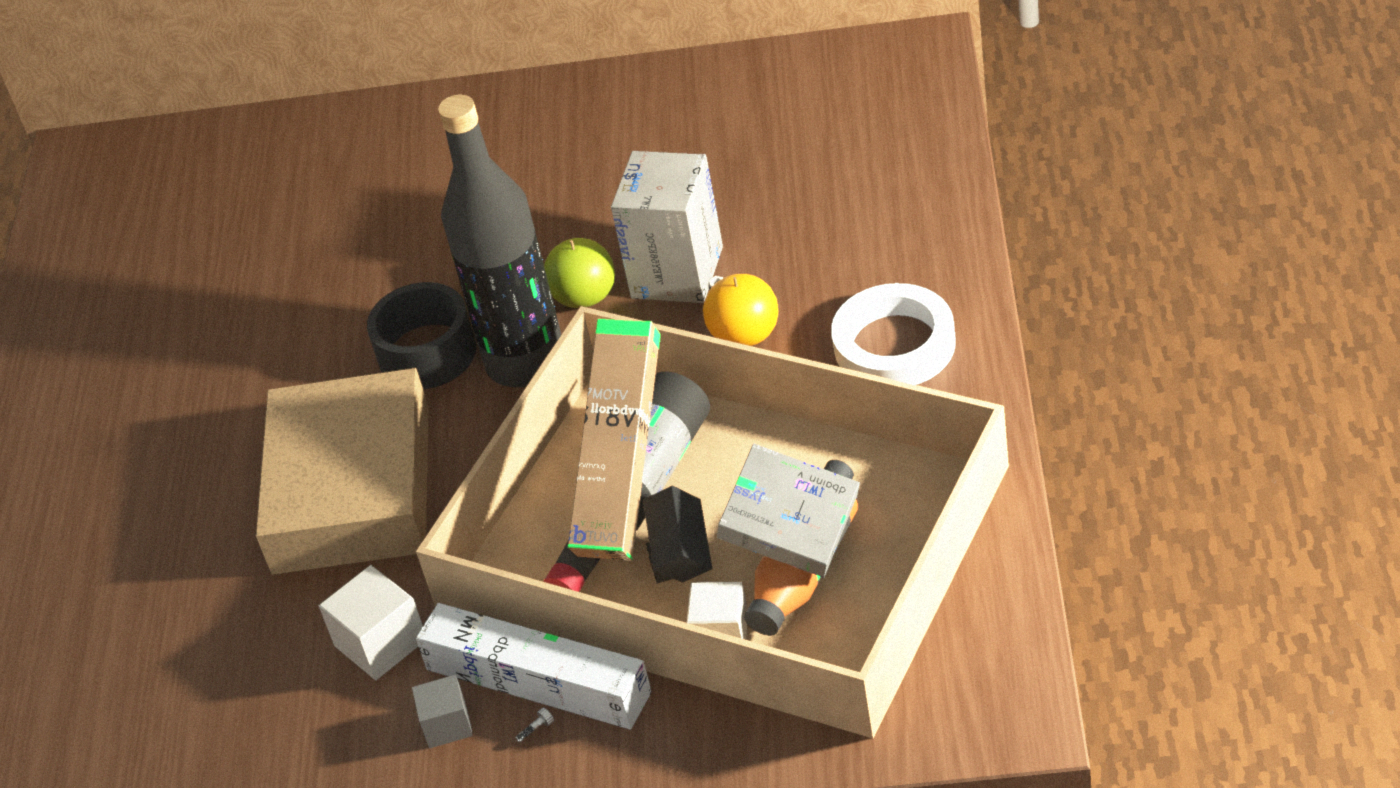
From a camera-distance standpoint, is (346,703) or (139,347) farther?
(139,347)

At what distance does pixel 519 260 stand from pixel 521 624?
326 millimetres

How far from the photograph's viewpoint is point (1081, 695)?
9.466ft

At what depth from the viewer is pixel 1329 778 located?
9.061 ft

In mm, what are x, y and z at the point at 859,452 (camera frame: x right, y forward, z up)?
(138, 2172, -50)

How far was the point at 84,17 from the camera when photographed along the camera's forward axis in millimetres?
2555

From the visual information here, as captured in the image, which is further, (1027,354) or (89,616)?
(1027,354)

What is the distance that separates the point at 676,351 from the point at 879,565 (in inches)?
11.12

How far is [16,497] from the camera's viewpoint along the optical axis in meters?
2.284

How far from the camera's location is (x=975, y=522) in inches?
82.25

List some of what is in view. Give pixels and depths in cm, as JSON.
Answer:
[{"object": "bottle", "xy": [495, 254], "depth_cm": 217.2}]

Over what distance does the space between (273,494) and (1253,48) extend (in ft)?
6.423

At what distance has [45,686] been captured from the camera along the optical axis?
2.123 metres

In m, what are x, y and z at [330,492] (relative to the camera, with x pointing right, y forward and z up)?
(-0.317, 2.159, -0.084)

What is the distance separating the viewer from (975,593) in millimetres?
2051

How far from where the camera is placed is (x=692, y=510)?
81.62 inches

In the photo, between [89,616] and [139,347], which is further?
[139,347]

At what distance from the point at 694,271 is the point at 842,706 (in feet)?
1.680
